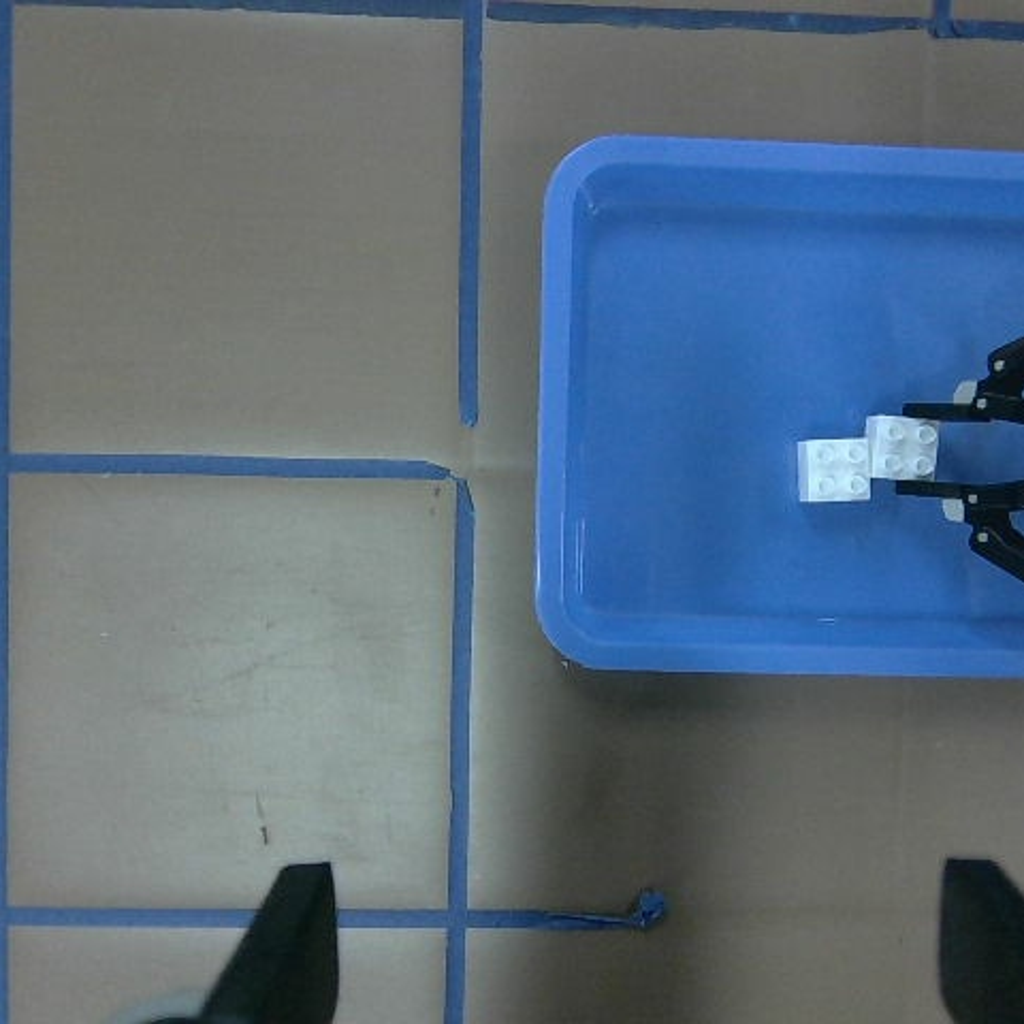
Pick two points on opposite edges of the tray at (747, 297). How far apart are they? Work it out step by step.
True size ≈ 26.3 cm
Edge pixels: (858, 672), (872, 148)
Size in pixels = sqrt((872 - 858)^2 + (672 - 148)^2) = 524 px
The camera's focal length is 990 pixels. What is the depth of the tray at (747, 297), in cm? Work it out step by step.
Distance = focal length * true size / size in pixels = 990 * 26.3 / 524 = 49.7 cm
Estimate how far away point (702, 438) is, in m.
0.525
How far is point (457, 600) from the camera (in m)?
0.523
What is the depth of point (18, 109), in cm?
50.8
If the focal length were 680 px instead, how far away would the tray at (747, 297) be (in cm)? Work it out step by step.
Distance = focal length * true size / size in pixels = 680 * 26.3 / 524 = 34.1 cm
